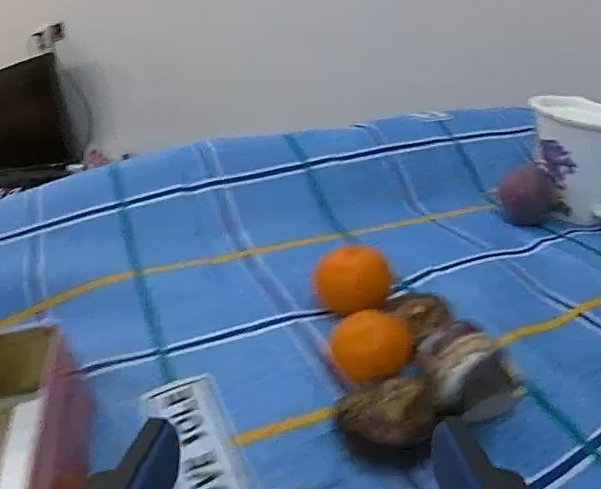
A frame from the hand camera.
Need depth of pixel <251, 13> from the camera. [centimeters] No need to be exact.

130 centimeters

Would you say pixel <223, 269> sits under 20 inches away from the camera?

yes

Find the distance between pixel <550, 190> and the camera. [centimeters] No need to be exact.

35 centimeters

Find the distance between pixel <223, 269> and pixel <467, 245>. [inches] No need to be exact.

7 inches

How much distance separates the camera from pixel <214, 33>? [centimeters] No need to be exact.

136 centimeters

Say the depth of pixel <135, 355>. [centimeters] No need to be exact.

25 centimeters

